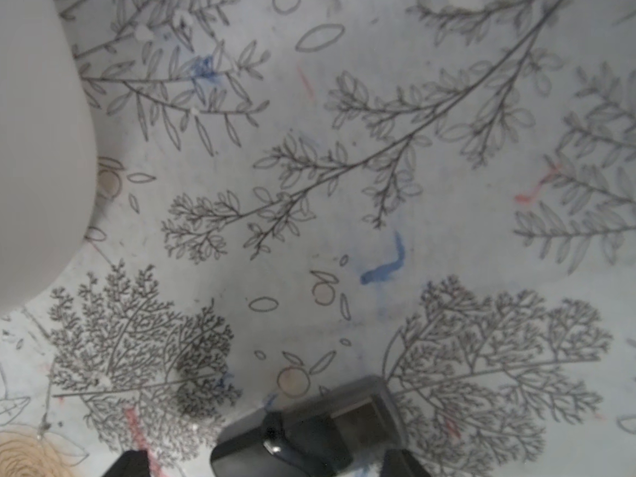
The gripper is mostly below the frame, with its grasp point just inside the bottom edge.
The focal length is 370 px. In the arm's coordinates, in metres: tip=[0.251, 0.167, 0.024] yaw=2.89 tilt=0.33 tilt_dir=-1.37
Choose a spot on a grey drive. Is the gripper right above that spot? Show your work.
Grey drive: pixel (304, 435)
Where the gripper would land: (269, 456)
Error right in the image ≈ 0.009 m
Error up in the image ≈ 0.006 m
Image right, in the arm's axes = (cos(yaw), sin(yaw)) = (cos(2.89), sin(2.89)) = (-0.969, 0.249)
Image up, in the arm's axes = (-sin(yaw), cos(yaw)) = (-0.249, -0.969)
Move = error right × image right + error up × image up = 0.009 × (-0.969, 0.249) + 0.006 × (-0.249, -0.969) = (-0.010, -0.004) m
Goal = tip + move = (0.251, 0.167) + (-0.010, -0.004) = (0.241, 0.163) m
Distance to move = √((-0.010)² + (-0.004)²) = 0.011 m
Lined up (within 0.02 m)? 0.011 < 0.02, so yes
